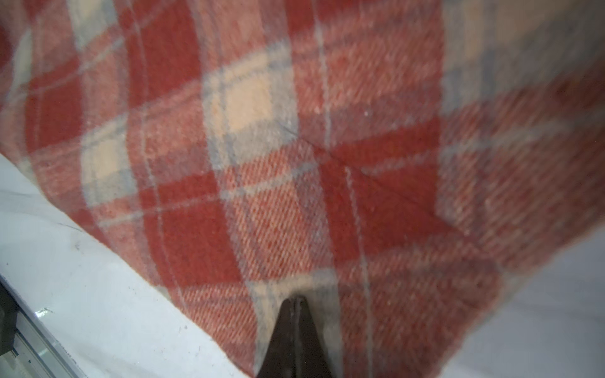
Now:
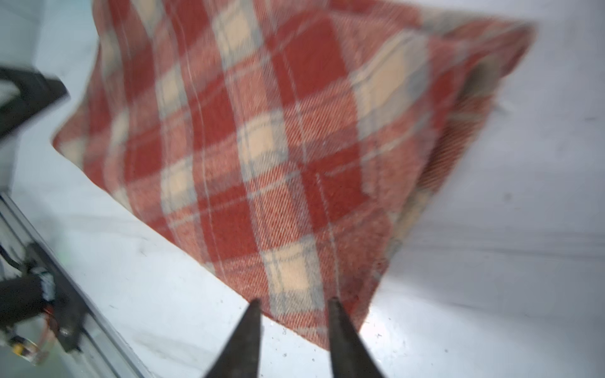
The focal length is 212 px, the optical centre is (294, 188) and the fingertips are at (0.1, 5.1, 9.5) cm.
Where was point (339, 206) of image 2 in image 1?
[385, 230]
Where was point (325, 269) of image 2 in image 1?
[350, 328]
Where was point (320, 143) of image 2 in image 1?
[360, 112]
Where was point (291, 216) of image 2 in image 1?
[301, 235]
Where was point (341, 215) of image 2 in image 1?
[386, 247]
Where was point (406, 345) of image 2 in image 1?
out of view
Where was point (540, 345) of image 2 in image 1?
out of view
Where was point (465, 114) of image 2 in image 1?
out of view
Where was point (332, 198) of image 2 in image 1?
[372, 216]
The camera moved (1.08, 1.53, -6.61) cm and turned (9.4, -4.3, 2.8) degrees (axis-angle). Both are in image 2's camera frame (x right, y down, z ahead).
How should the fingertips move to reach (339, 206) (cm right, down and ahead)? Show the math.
Same point in image 1: (385, 230)
Lens distortion: small
Corrected for the turn = (385, 230) rotated by (-9.4, 4.3, -2.8) degrees = (412, 265)
Shift in x = 412 - 339 = 73 px
Pixels from centre = 412 - 294 = 118 px
Depth = (focal length · move right - pixels from centre · move ahead) / shift = (212 · 1.08 - 118 · (-6.61)) / 73 = (228.96 - (-779.98)) / 73 = 1008.94 / 73 = 13.8 cm
Right of the camera = (x - centre x) · depth / focal length = (339 - 294) · 13.8 / 212 = 2.9 cm
Down from the camera = (y - centre y) · depth / focal length = (206 - 188) · 13.8 / 212 = 1.2 cm
From the fingertips = (right, down, depth) - fingertips = (2.9, 1.2, 13.8) - (0.1, 5.1, 9.5) = (2.8, -3.9, 4.3) cm
Between the fingers? no
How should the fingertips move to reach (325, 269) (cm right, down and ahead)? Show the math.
Same point in image 1: (350, 328)
Lens distortion: small
Corrected for the turn = (350, 328) rotated by (-9.4, 4.3, -2.8) degrees = (386, 385)
Shift in y = 385 - 269 = 116 px
Pixels from centre = 385 - 188 = 197 px
Depth = (focal length · move down - pixels from centre · move ahead) / shift = (212 · 1.53 - 197 · (-6.61)) / 116 = (324.36 - (-1302.17)) / 116 = 1626.53 / 116 = 14.0 cm
Right of the camera ≈ 2.0 cm
Down from the camera ≈ 5.0 cm
From the fingertips = (right, down, depth) - fingertips = (2.0, 5.0, 14.0) - (0.1, 5.1, 9.5) = (1.9, -0.1, 4.5) cm
Between the fingers? no
